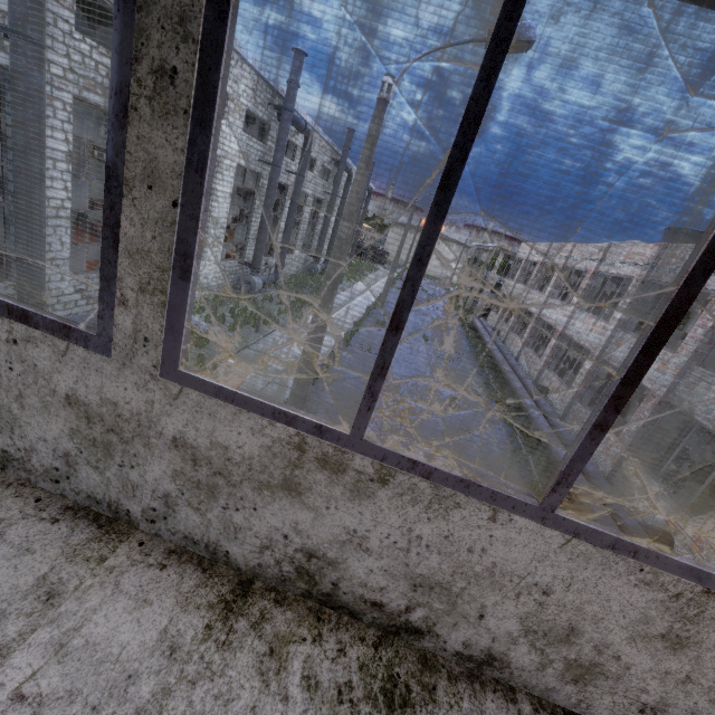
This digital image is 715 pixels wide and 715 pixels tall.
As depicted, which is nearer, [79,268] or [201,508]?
[201,508]

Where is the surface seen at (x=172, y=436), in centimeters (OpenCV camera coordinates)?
(-75, 32, 144)

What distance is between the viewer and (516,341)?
2659 centimetres

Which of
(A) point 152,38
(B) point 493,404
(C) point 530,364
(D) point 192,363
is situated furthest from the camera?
(C) point 530,364

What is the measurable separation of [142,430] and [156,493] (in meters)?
0.31

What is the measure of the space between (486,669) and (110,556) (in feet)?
5.44

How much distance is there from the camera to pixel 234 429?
1378mm

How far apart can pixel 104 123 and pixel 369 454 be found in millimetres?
39524

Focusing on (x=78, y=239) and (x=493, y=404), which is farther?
(x=493, y=404)

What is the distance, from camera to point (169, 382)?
4.48 feet

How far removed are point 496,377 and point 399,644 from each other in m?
22.5

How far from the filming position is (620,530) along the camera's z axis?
375 inches

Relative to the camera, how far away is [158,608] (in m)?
1.38

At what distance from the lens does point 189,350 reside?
13.4 m

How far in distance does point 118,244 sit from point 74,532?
1.25 metres

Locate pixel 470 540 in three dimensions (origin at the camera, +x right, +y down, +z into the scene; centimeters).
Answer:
(42, 68, 134)

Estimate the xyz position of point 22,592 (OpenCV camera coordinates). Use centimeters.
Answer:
(-121, 85, 130)

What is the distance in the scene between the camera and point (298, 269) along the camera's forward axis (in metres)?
33.8

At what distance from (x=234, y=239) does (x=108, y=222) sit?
27.7m

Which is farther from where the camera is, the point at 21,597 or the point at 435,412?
the point at 435,412

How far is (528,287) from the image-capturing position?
2766 cm

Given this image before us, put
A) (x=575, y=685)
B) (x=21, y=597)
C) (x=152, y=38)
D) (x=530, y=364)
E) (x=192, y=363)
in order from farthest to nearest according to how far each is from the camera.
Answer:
(x=530, y=364) > (x=192, y=363) > (x=575, y=685) > (x=21, y=597) > (x=152, y=38)

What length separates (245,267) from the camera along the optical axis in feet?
75.8
